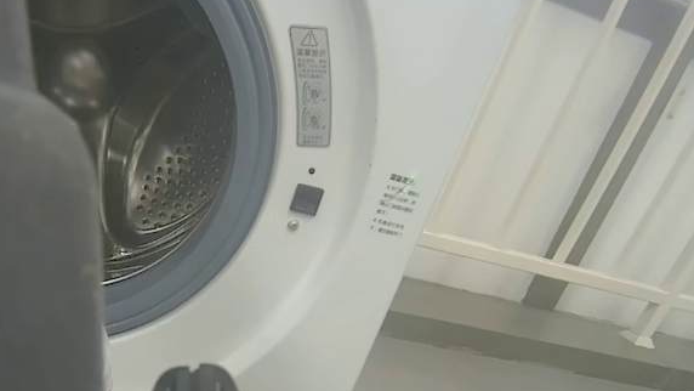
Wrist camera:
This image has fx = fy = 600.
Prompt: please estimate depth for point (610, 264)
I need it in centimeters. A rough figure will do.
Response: 164 cm

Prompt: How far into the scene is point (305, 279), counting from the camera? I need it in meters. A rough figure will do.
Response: 0.49 m

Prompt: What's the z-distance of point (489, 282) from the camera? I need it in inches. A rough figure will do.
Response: 67 in

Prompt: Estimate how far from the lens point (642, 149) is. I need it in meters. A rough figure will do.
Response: 1.52 m

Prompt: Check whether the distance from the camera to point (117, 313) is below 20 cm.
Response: no

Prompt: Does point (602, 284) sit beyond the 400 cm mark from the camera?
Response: no

